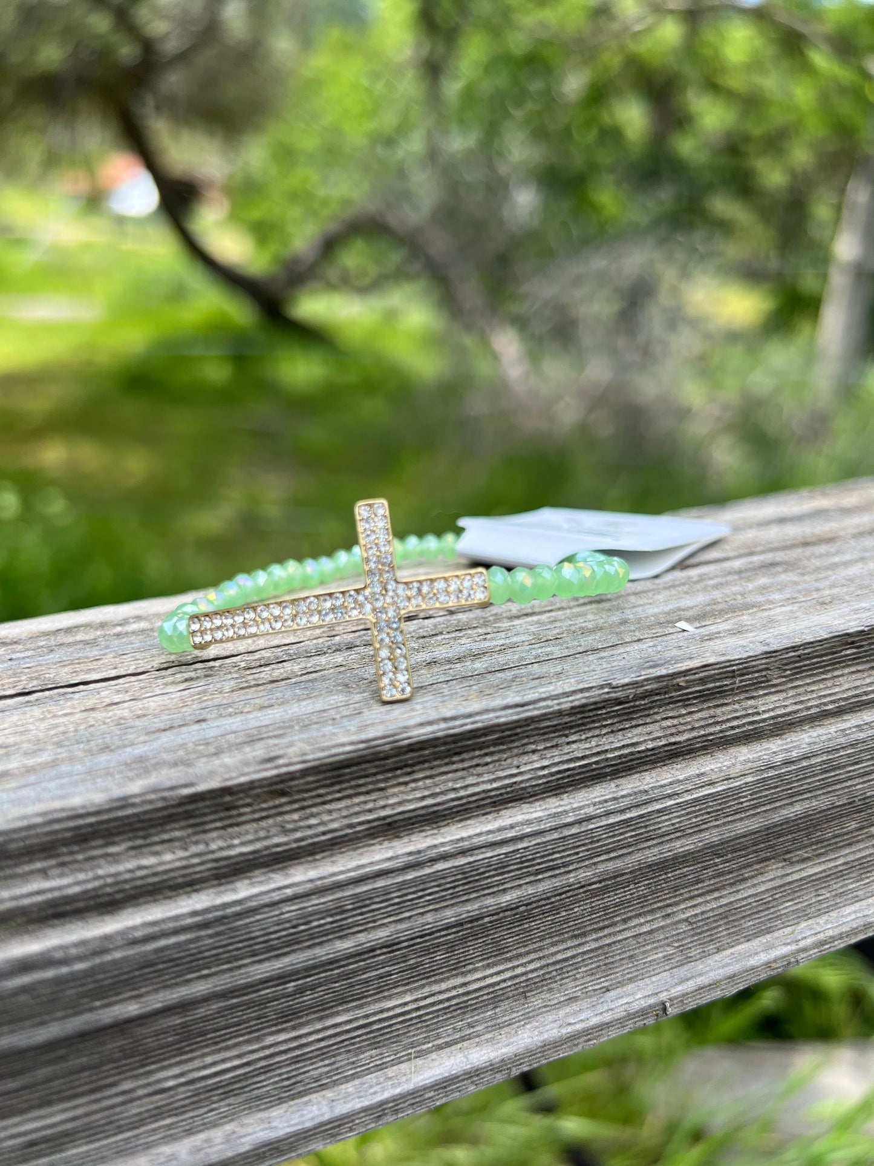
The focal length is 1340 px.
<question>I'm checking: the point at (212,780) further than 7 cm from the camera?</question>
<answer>yes</answer>
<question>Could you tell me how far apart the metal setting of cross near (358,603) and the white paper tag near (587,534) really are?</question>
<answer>5.3 cm</answer>
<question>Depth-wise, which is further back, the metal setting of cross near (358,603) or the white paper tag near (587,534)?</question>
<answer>the white paper tag</answer>
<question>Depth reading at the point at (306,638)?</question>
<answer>17.9 cm</answer>
